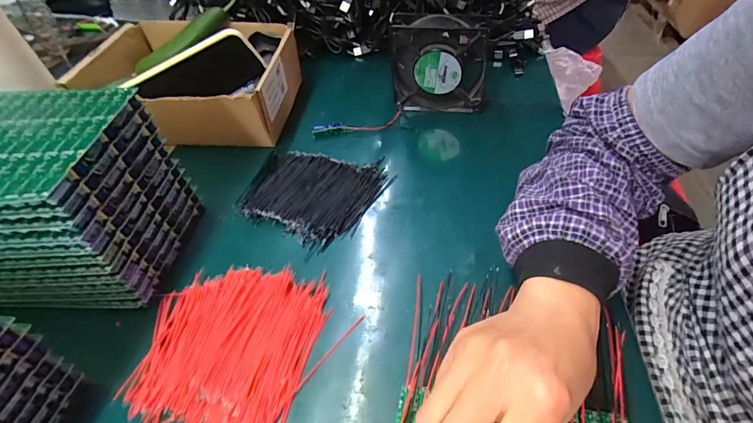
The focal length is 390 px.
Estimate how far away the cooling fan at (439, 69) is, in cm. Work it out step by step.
Endpoints: (391, 58), (487, 58)
Physical span: about 12.6 cm
Span in pixels = 487 - 391 = 96 px
Distance = focal length * physical span / span in pixels = 390 * 12.6 / 96 = 51.2 cm
